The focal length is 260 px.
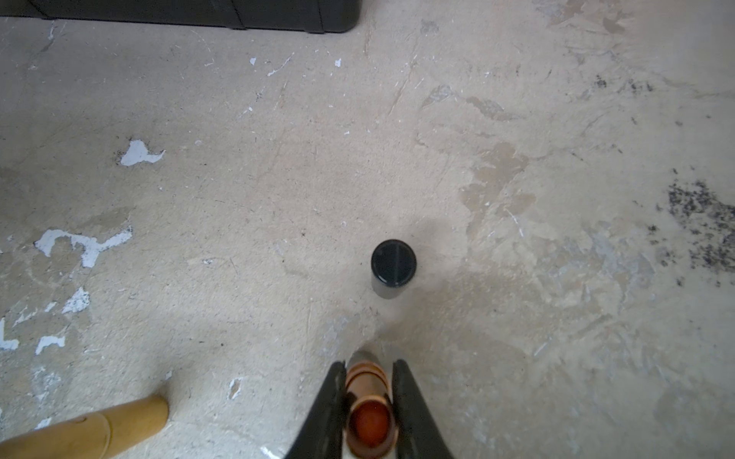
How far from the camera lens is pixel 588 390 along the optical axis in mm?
134

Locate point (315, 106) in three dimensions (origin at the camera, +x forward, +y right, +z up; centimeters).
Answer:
(19.8, -3.9, 8.8)

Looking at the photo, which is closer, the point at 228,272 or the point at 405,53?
the point at 228,272

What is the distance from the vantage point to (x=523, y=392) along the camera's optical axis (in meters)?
0.134

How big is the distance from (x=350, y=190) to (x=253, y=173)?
7.0 cm

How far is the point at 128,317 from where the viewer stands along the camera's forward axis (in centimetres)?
15.1

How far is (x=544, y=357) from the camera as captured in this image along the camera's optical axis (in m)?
0.139

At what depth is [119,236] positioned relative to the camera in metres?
0.168

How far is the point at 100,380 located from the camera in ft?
0.462

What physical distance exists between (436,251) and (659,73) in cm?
23.1

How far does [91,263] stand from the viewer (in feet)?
0.533

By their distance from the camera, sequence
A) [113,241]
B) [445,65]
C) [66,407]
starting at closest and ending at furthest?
[66,407] → [113,241] → [445,65]

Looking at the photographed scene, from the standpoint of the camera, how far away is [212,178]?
0.180 meters

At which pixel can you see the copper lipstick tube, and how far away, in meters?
(369, 425), 0.075 meters

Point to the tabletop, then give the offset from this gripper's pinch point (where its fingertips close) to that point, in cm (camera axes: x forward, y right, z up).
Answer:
(238, 199), offset (7.9, -8.7, 6.9)

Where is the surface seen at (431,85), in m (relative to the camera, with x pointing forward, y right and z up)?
(0.203, 0.052, 0.105)

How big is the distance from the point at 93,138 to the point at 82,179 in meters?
0.033

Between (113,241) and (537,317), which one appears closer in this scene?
(537,317)

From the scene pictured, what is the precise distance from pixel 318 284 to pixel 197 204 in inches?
3.89

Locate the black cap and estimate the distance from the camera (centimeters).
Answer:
[393, 264], 11.0 centimeters
